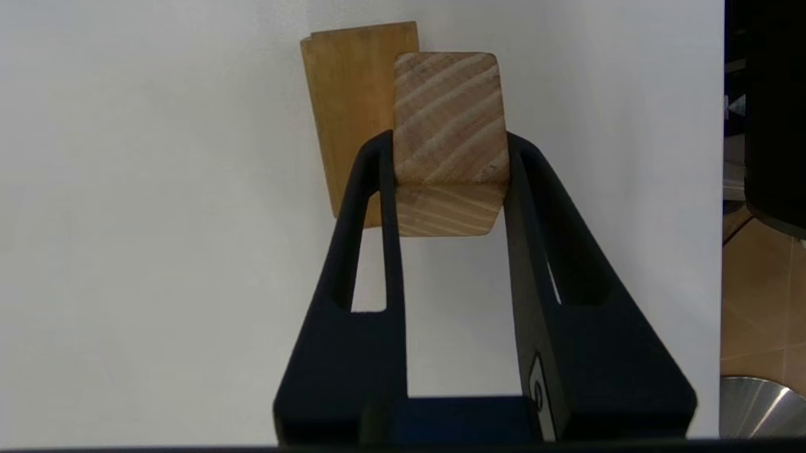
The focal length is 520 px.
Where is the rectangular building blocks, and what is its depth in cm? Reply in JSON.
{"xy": [355, 109], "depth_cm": 15.7}
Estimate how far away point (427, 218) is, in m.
0.126
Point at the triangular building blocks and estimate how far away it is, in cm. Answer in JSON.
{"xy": [447, 140], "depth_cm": 11.3}
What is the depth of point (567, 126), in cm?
19.8
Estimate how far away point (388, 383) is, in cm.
6.9
